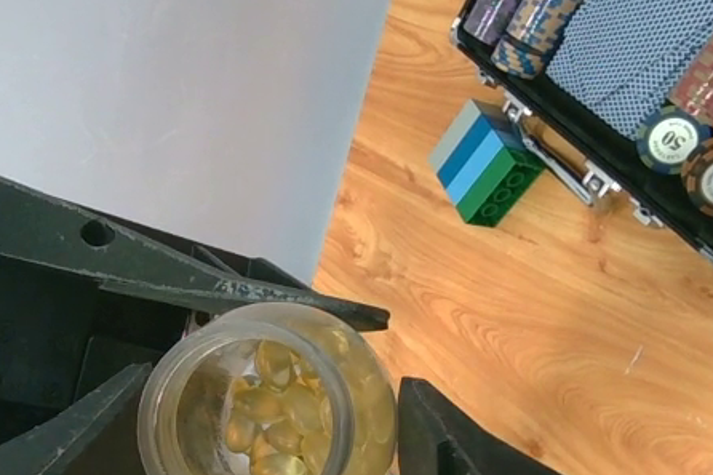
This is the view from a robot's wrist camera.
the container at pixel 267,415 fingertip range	1.2 centimetres
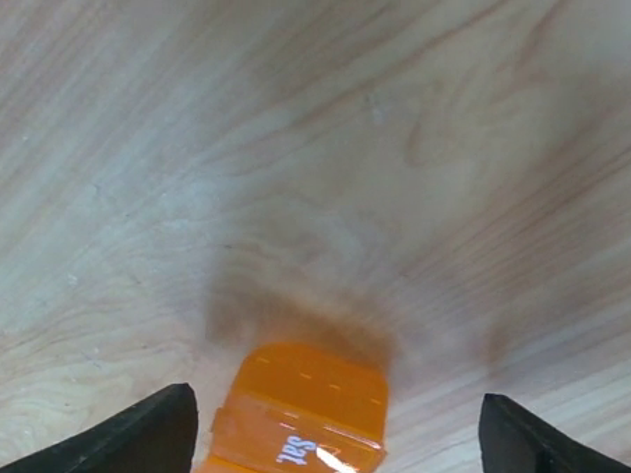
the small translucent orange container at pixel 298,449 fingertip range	1.6 centimetres
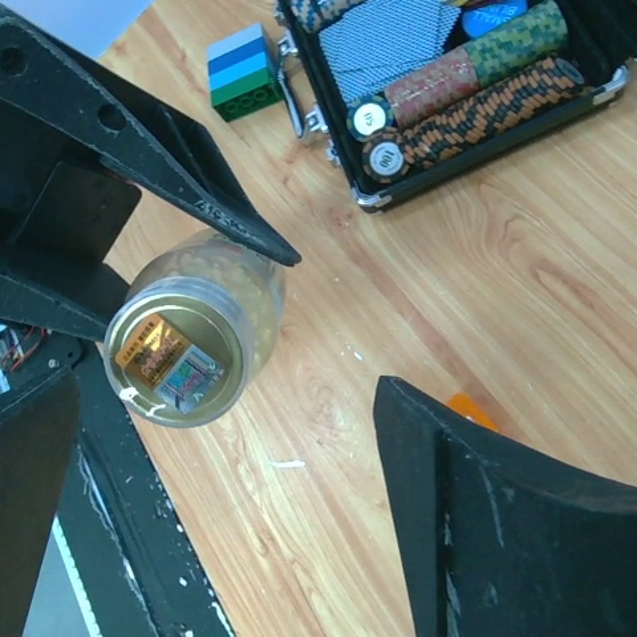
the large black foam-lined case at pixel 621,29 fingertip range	42.6 centimetres
